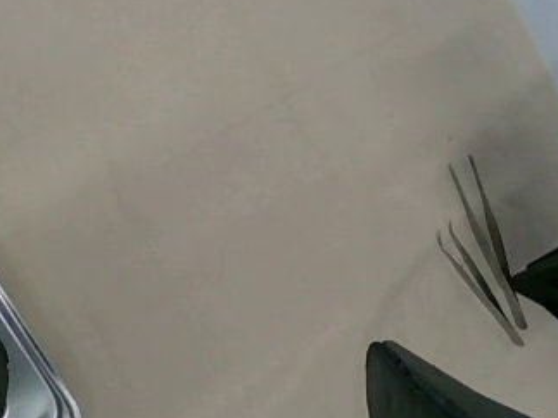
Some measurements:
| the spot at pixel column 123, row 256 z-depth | 41.3 cm |
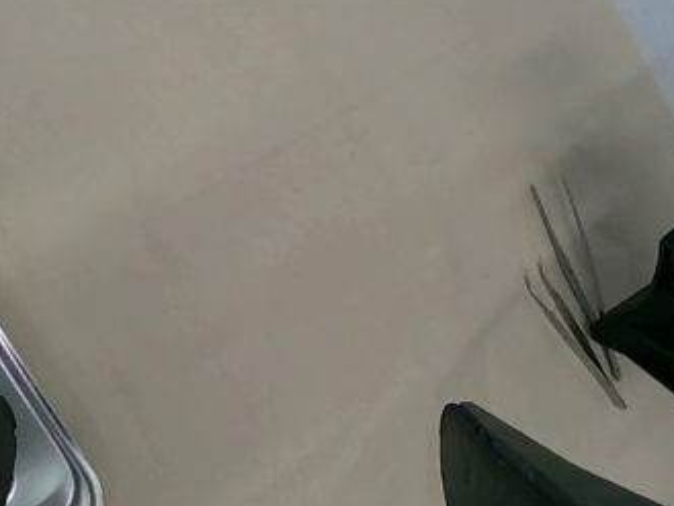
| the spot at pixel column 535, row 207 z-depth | 51.8 cm |
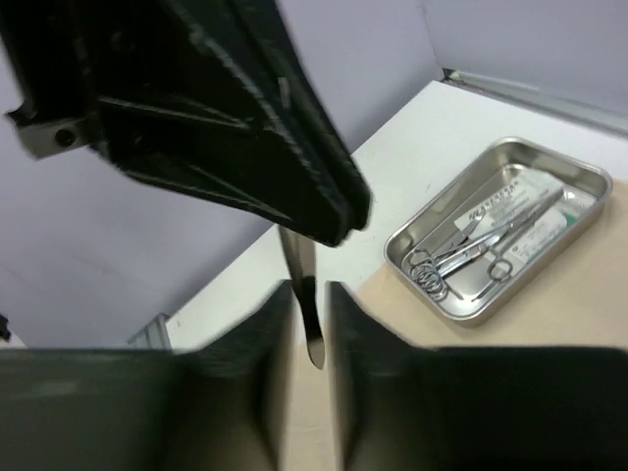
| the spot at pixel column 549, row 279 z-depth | 43.0 cm |
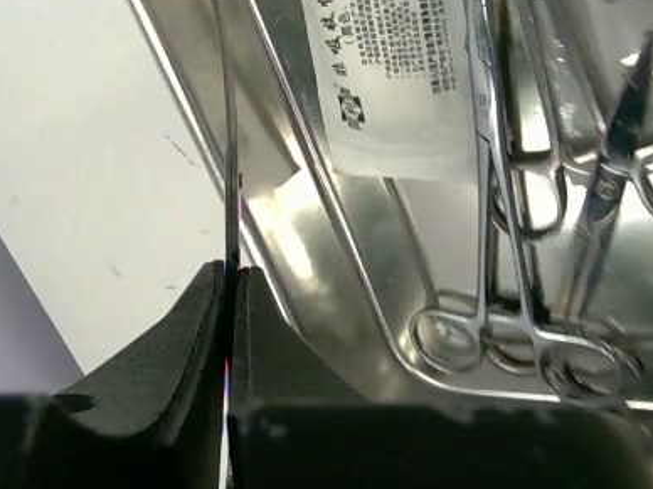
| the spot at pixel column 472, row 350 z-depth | 25.0 cm |
